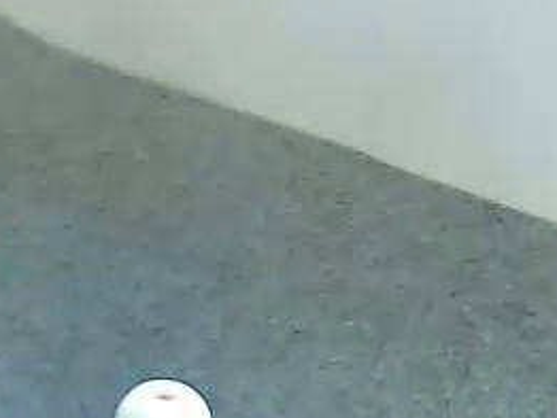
The pale wall at (460, 1) to the spot at (251, 334), how far in mm? Write numbers in words. One hundred eighty-five millimetres
From the camera's point of view, how much farther is the spot at (186, 3) than the spot at (538, 138) in mm? Write numbers in words. Eighty-three millimetres
For this image, determine the depth of the spot at (424, 215). (Unit: mm) Write numbers in words. Five hundred twenty-three millimetres
Tell me the distance from the viewpoint to the spot at (553, 145). (Unit: mm) Write numbers in words. Four hundred eighty-six millimetres
the depth at the pale wall at (460, 1) in mm? Write numbers in words. Four hundred sixty-six millimetres
Check whether the distance from the camera to the spot at (251, 334) is below 800 millimetres. (Y/N) Y
If I'm looking through this camera, how far away is the spot at (162, 378) in mm? Write numbers in words. Four hundred fifty-nine millimetres
